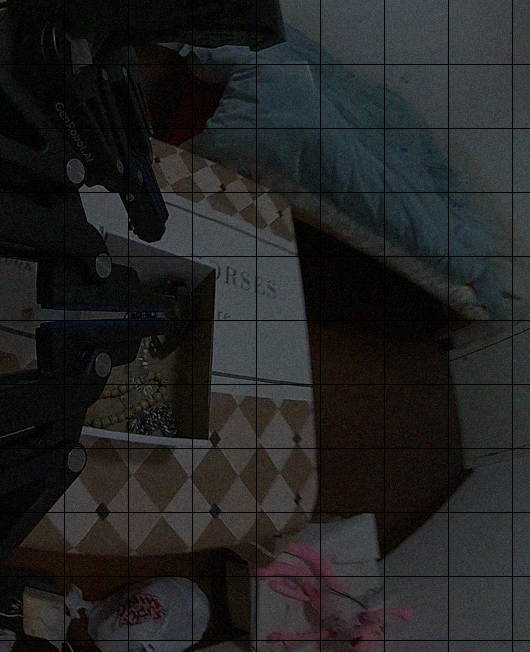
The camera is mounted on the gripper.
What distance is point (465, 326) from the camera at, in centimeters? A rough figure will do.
185 cm
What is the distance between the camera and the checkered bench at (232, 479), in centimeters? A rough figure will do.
31 cm
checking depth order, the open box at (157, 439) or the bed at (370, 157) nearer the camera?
The open box
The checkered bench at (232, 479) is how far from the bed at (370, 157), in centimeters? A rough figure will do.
73 cm
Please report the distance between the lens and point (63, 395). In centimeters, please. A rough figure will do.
6 cm
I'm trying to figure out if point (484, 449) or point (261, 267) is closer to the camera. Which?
Point (261, 267)
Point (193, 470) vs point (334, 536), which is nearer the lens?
Point (193, 470)
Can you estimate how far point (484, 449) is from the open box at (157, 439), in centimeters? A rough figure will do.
237 cm
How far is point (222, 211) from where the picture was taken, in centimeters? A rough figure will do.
45 cm
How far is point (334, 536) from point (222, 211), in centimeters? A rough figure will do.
81 cm
